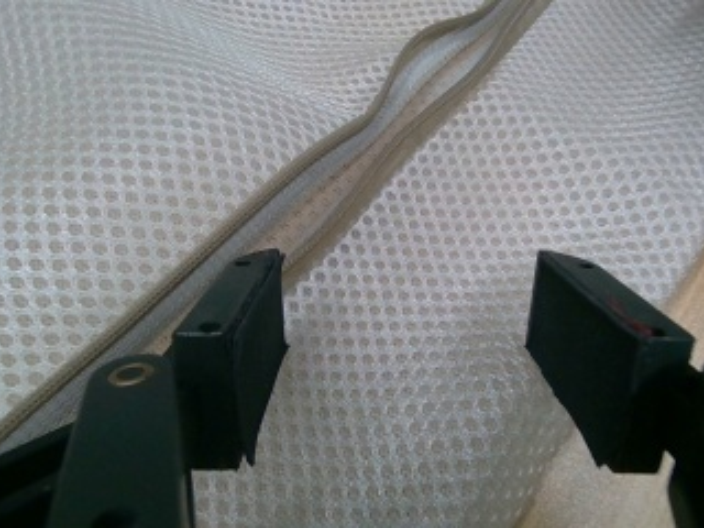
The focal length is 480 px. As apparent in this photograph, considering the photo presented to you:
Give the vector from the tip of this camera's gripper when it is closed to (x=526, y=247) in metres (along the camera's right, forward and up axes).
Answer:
(0.036, 0.015, 0.012)

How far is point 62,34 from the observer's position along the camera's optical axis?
0.14 metres

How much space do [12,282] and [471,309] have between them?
0.11 metres

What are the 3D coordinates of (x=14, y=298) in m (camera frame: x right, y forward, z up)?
(-0.076, 0.109, -0.008)

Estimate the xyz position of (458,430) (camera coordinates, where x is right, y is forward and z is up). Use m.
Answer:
(0.024, 0.107, -0.037)

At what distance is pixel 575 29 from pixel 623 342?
138 mm

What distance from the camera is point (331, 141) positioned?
0.13m

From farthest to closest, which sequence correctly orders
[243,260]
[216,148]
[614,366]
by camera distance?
[216,148] → [243,260] → [614,366]

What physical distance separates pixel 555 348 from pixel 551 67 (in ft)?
0.36

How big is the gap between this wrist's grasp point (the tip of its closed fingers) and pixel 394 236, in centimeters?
2.1

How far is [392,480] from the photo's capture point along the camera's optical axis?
0.10 metres

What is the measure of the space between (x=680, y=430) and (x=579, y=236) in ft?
0.24

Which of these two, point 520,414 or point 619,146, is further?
point 619,146

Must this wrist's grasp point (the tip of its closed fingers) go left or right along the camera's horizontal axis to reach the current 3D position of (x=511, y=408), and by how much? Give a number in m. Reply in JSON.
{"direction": "right", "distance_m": 0.024}

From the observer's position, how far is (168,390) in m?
0.07

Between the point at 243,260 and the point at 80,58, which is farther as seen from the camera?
the point at 80,58

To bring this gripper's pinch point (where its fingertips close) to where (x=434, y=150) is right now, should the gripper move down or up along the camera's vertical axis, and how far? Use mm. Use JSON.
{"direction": "up", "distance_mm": 41}

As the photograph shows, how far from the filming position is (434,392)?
112 mm

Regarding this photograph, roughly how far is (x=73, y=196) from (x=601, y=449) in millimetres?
125

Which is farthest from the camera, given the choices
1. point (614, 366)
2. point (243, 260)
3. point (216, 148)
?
point (216, 148)

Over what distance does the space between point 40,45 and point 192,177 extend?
6.8cm

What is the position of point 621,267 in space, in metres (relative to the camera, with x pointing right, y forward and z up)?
(0.068, 0.118, -0.001)

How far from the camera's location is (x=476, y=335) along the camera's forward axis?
0.12 meters

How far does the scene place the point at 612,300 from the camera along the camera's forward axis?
0.243 feet

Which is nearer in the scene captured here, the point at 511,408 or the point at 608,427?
the point at 608,427

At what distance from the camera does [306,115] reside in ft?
0.45

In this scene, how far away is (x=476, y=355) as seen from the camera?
0.380 ft
